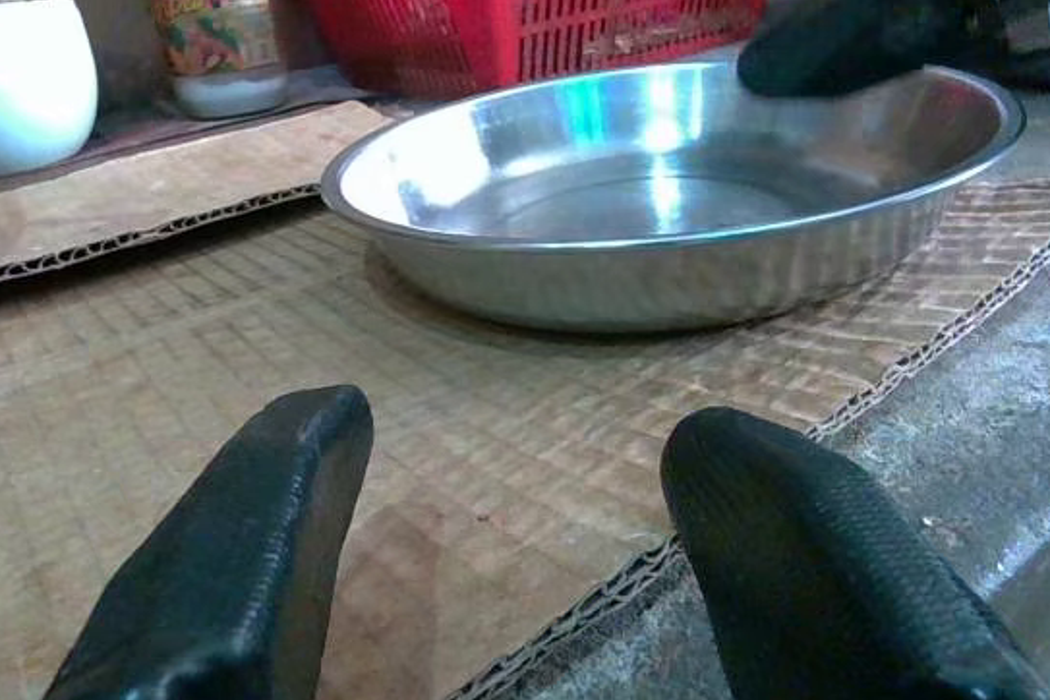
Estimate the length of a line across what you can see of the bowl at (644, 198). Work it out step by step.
True span ≈ 12.6 cm
Edges: (350, 220), (975, 175)
Apparent span = √((975 - 350)² + (220 - 175)²) = 627 px
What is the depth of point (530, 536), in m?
0.113
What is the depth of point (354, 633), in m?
0.100
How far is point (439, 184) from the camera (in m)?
0.243
